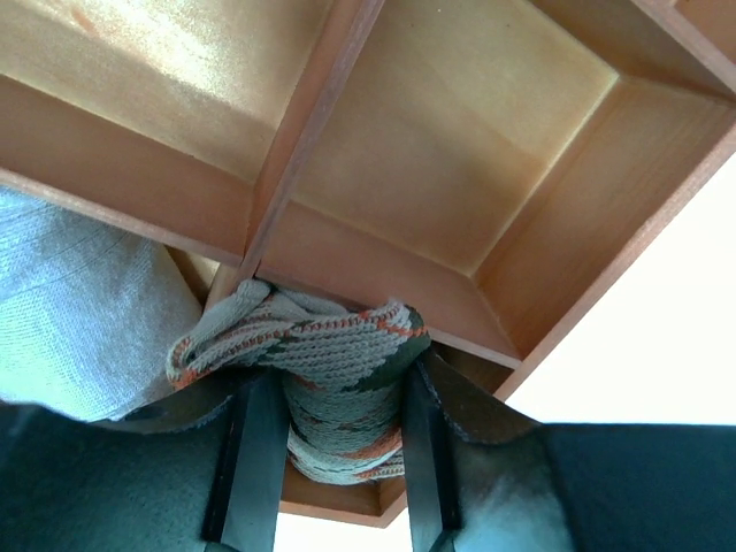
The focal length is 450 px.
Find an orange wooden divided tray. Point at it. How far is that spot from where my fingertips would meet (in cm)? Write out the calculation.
Where the fingertips would meet: pixel (348, 332), depth ≈ 14.9 cm
Orange wooden divided tray: pixel (472, 161), depth ≈ 14.3 cm
Ahead = object depth - fingertip depth = 14.3 - 14.9 = -0.6 cm
Right of the fingertips ≈ 4.0 cm
Down from the fingertips ≈ -5.5 cm
Total distance = sqrt(ahead^2 + right^2 + down^2) = sqrt((-0.6)^2 + 4.0^2 + (-5.5)^2) = 6.8 cm
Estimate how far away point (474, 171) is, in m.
0.145
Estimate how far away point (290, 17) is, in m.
0.115
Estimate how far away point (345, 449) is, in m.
0.122
